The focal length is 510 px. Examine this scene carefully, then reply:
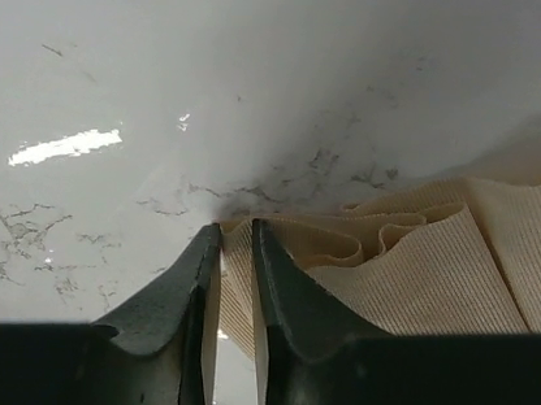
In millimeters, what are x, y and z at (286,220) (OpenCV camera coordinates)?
(4, 5, 144)

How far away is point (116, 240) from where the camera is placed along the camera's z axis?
0.169 metres

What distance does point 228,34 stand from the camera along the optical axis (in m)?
0.115

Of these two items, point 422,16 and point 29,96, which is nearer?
point 422,16

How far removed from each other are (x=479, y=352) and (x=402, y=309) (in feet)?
0.350

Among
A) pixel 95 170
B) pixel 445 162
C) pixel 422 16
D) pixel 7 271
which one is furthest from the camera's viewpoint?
pixel 7 271

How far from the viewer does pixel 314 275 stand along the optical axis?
5.40 inches

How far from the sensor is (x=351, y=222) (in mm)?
137

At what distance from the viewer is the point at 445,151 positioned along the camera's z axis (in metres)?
0.122

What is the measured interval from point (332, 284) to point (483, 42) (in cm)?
6.9

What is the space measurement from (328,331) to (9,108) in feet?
0.384

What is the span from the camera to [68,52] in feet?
0.416

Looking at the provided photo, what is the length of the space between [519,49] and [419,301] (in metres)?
0.066

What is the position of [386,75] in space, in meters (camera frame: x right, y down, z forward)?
(0.026, -0.028, 0.114)

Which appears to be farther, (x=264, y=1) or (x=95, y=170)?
(x=95, y=170)

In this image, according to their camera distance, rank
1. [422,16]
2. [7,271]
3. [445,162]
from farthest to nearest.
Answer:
[7,271]
[445,162]
[422,16]

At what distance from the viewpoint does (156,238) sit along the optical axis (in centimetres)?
16.4

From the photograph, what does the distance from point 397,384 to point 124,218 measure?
140 millimetres

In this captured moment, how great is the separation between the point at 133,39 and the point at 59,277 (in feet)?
0.353

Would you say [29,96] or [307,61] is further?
[29,96]

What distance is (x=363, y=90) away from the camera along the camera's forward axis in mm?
117

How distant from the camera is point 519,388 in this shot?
0.110 ft

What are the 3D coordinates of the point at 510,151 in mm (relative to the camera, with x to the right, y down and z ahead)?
(55, -12, 119)
